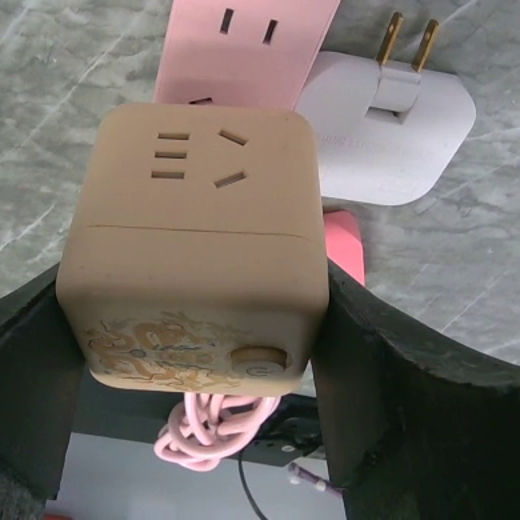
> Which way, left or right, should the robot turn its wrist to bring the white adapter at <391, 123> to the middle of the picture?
right
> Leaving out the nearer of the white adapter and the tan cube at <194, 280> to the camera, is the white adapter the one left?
yes
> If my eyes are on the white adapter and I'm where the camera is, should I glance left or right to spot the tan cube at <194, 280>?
left
